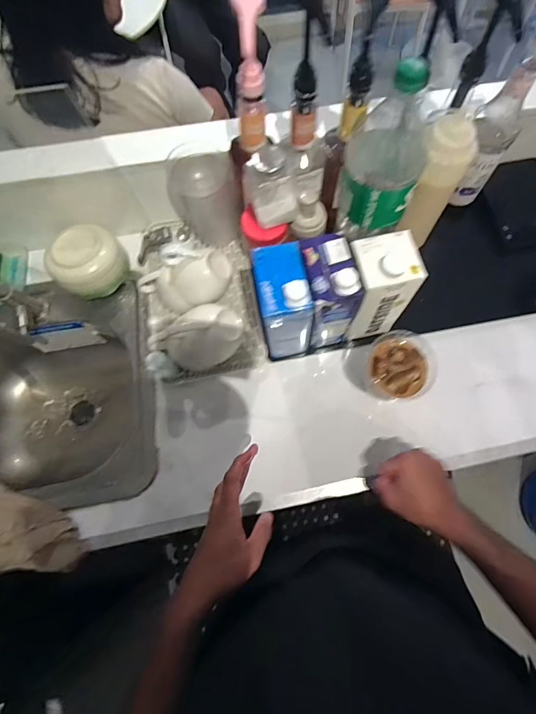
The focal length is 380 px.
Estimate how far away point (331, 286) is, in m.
0.528
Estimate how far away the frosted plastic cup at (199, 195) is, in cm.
63.5
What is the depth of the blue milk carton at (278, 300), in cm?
55.5
